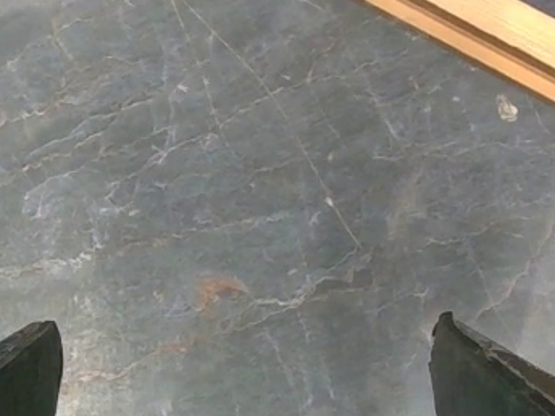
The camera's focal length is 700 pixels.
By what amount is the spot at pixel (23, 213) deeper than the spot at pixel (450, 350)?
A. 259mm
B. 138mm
B

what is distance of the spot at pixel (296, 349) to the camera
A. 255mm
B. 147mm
A

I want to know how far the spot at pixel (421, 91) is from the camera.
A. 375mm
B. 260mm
B

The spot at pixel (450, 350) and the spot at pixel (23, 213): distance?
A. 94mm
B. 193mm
B

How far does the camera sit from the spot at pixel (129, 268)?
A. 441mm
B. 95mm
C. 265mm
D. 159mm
C

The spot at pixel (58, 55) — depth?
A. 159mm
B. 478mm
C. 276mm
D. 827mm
C

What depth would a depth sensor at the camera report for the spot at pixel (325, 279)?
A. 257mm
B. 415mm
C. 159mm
A

